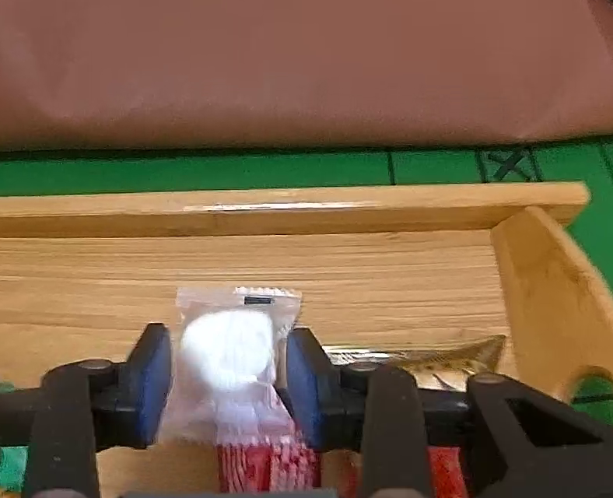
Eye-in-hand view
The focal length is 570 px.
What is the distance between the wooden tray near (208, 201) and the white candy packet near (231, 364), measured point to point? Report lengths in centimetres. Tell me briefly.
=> roughly 7.9 cm
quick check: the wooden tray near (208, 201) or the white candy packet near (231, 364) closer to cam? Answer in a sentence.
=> I'd say the white candy packet.
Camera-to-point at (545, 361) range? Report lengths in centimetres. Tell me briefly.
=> About 19.3 cm from the camera.
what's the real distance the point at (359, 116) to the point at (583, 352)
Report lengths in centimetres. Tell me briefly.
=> approx 14.6 cm
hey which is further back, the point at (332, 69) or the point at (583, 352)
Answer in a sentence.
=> I'd go with the point at (332, 69).
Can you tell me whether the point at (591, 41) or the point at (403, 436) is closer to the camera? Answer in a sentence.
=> That would be the point at (403, 436).
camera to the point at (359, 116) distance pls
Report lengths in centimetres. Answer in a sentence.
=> I'd say 26.4 cm.
